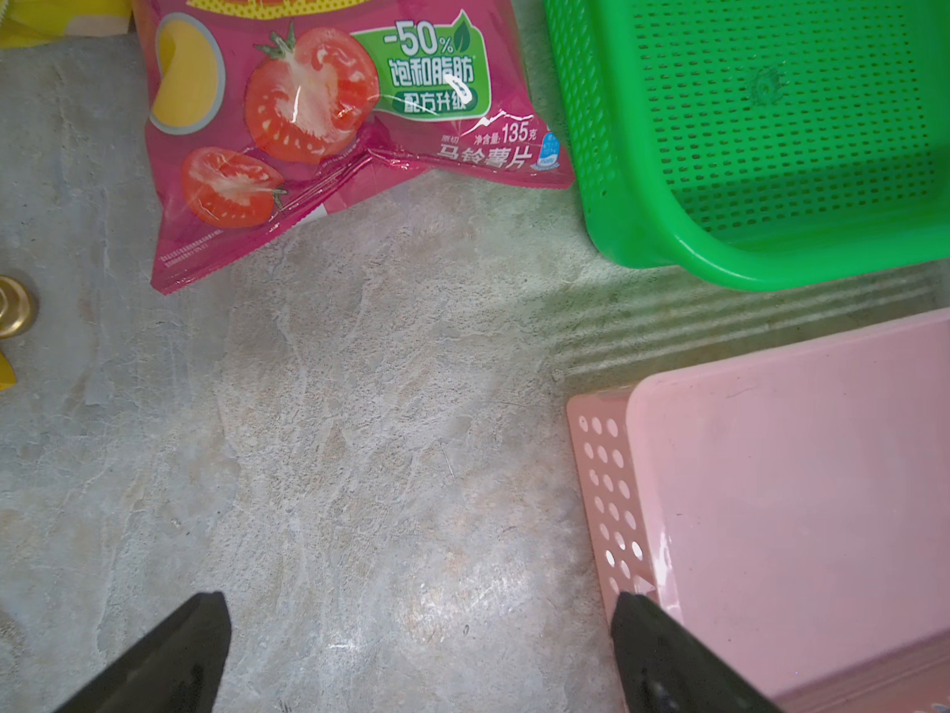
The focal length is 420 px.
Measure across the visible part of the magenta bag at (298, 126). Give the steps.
Actual size ≈ 16.3 cm
Opposite edges: (146, 136), (533, 111)
Size in pixels = √((533 - 146)² + (136 - 111)²) = 388 px
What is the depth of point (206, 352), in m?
0.234
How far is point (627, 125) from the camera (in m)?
0.169
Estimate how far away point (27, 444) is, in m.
0.219
